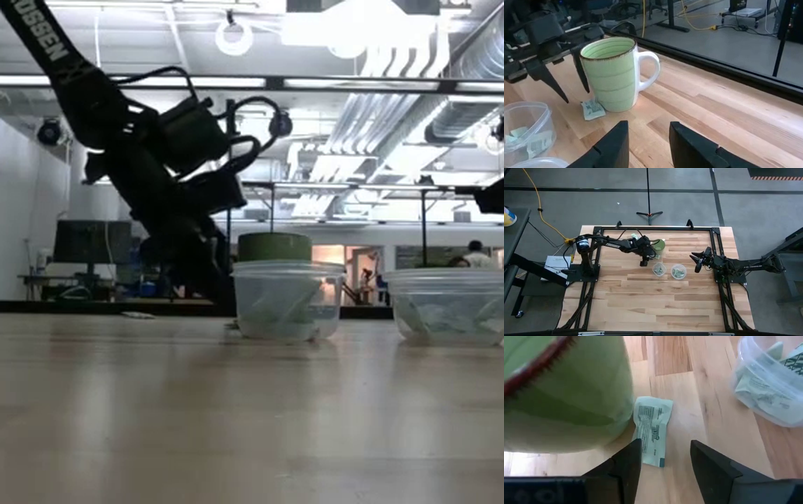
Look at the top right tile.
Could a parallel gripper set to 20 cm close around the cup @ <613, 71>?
Yes.
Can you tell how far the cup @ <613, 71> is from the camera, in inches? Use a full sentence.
Looking through the camera, the cup @ <613, 71> is about 11.2 in away.
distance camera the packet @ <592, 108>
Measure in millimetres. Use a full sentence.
The estimated depth of the packet @ <592, 108> from the camera is 353 mm.
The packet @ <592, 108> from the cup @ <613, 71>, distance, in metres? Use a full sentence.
The real-world distance between the packet @ <592, 108> and the cup @ <613, 71> is approximately 0.098 m.
